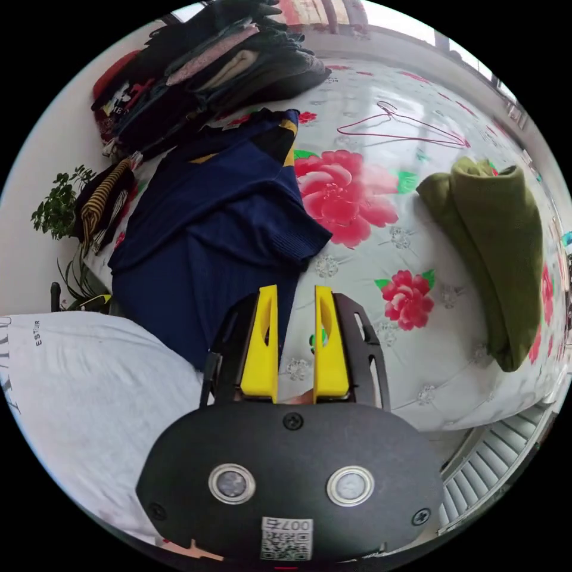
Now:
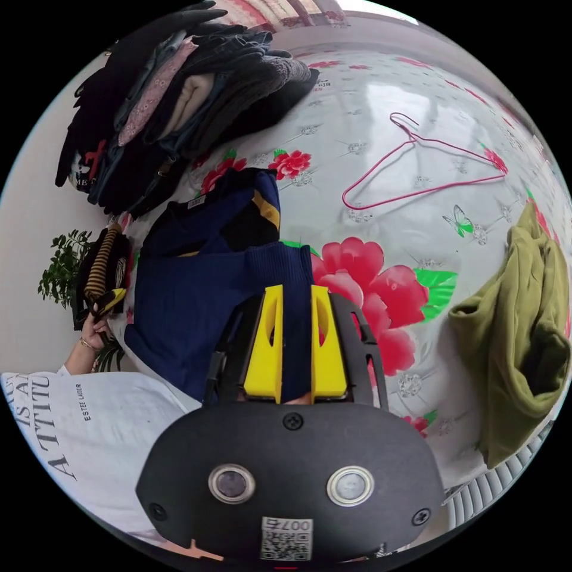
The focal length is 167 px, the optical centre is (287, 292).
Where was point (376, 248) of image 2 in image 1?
[359, 156]
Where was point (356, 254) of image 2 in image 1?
[344, 157]
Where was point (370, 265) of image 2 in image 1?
[355, 162]
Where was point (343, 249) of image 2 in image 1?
[336, 154]
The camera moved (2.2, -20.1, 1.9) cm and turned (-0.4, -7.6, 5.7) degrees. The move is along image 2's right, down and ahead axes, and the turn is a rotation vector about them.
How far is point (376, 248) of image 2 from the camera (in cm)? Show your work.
Same point in image 1: (359, 156)
Lens distortion: too large to triangulate
Depth ≈ 18.2 cm
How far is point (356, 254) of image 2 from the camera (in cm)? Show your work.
Same point in image 1: (344, 157)
Lens distortion: too large to triangulate
Depth ≈ 19.1 cm
